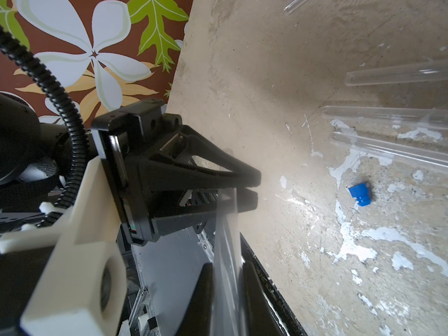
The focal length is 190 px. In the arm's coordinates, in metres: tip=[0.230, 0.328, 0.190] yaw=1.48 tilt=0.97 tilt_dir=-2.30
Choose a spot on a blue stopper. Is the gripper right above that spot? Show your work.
Blue stopper: pixel (359, 191)
Spot straight below the gripper: (225, 274)
Error right in the image ≈ 0.015 m
Error up in the image ≈ 0.034 m
Image right, in the arm's axes = (cos(yaw), sin(yaw)) = (cos(1.48), sin(1.48)) = (0.091, 0.996)
Image up, in the arm's axes = (-sin(yaw), cos(yaw)) = (-0.996, 0.091)
Move = error right · image right + error up · image up = 0.015 · (0.091, 0.996) + 0.034 · (-0.996, 0.091) = (-0.032, 0.018) m
Target = tip + move = (0.230, 0.328) + (-0.032, 0.018) = (0.198, 0.346) m
Distance to move = √((-0.032)² + 0.018²) = 0.037 m
Lined up (within 0.02 m)? 0.037 ≥ 0.02, so no
